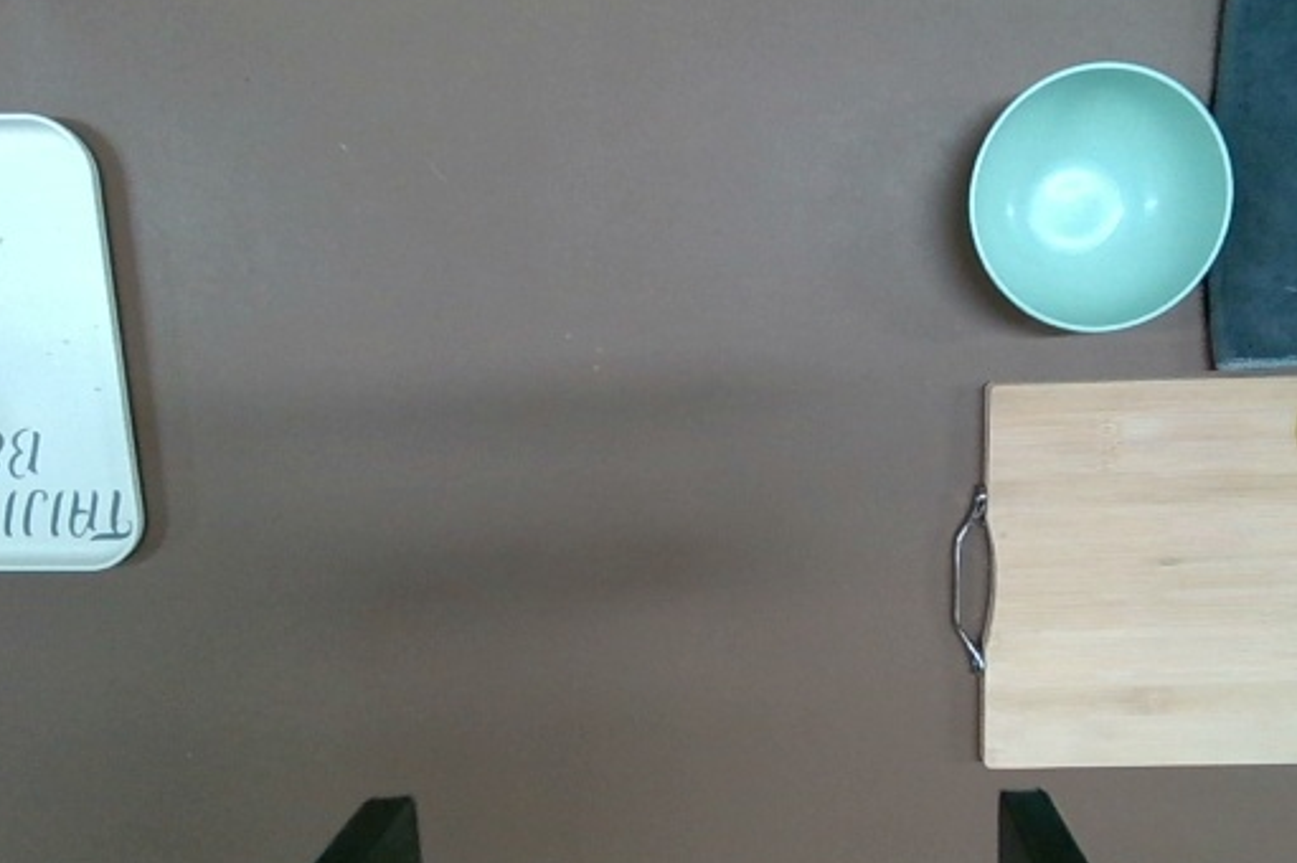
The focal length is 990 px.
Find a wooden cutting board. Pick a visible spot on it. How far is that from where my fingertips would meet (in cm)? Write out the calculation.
Where the fingertips would meet: pixel (712, 808), depth ≈ 16.4 cm
Wooden cutting board: pixel (1196, 587), depth ≈ 57.4 cm
Ahead = object depth - fingertip depth = 57.4 - 16.4 = 41.0 cm
Right of the fingertips ≈ 25.7 cm
Down from the fingertips ≈ 2.1 cm
Straight-line distance = √(ahead² + right² + down²) = √(41.0² + 25.7² + 2.1²) = 48.4 cm
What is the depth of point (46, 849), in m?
0.63
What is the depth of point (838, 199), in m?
0.55
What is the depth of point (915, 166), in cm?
54.6
